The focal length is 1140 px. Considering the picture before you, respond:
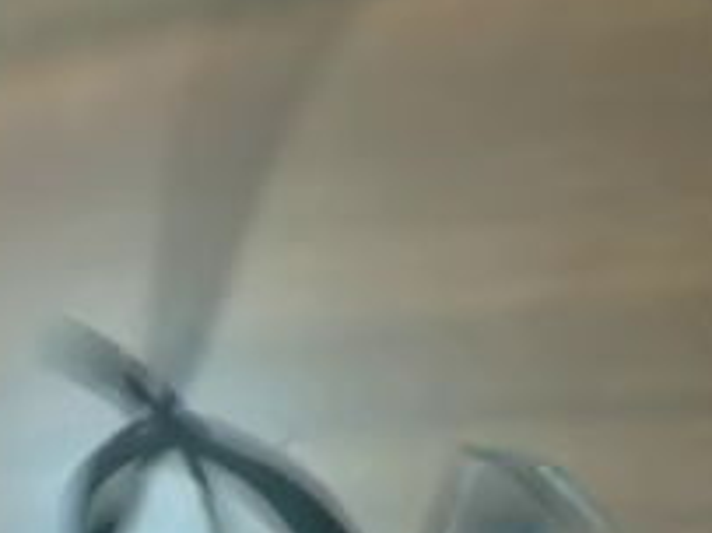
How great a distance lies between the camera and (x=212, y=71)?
1.967ft

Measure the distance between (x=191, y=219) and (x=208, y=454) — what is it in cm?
12.2

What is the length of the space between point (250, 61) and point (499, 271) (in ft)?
0.619

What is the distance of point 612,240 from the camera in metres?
0.466

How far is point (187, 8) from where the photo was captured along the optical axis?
0.624 metres

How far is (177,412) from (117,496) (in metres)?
0.047

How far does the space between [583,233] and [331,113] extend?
0.147 m

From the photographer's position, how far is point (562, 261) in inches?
18.62

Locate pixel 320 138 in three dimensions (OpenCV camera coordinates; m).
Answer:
(-0.015, -0.061, 0.552)

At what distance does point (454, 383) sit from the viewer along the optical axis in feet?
1.552

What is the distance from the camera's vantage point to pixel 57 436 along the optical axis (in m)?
0.554

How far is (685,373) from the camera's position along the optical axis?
0.432 metres

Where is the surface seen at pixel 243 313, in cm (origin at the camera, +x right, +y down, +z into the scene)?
(-5.0, 2.2, 53.3)

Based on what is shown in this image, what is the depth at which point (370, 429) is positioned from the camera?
0.483m

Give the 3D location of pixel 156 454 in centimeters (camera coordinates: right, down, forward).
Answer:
(-9.0, 8.6, 52.5)

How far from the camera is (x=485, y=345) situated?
474 mm
